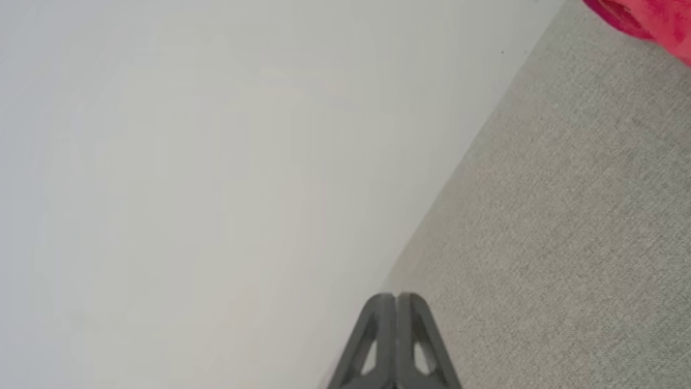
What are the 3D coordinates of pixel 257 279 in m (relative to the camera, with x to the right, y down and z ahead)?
(-0.120, 0.118, 0.707)

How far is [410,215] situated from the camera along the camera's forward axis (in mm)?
676

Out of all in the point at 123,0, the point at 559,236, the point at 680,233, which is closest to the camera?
the point at 680,233

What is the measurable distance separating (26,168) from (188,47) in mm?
248

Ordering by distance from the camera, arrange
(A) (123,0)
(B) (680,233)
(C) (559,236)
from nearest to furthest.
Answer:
(B) (680,233) < (C) (559,236) < (A) (123,0)

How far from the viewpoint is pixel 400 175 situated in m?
0.652

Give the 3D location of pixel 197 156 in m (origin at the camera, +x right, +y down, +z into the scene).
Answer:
(-0.177, -0.044, 0.636)

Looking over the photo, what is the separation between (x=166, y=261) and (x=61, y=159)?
0.568 feet

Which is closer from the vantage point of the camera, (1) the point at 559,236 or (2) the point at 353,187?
(1) the point at 559,236

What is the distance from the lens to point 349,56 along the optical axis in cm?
59.2

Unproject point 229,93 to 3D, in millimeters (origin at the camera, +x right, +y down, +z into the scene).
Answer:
(-132, -115, 605)

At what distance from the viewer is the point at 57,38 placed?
22.66 inches

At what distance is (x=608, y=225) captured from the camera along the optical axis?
22.0 centimetres

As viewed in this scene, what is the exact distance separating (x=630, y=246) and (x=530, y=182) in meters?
0.097

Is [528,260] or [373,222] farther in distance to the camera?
[373,222]

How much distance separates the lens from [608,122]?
0.250 meters

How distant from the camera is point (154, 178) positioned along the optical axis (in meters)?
0.645

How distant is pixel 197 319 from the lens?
724 millimetres

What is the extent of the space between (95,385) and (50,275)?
19.3cm

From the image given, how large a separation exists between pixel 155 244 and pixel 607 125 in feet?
1.908

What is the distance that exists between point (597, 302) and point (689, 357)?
0.049m

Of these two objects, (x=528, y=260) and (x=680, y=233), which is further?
(x=528, y=260)

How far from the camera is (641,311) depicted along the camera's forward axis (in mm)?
186
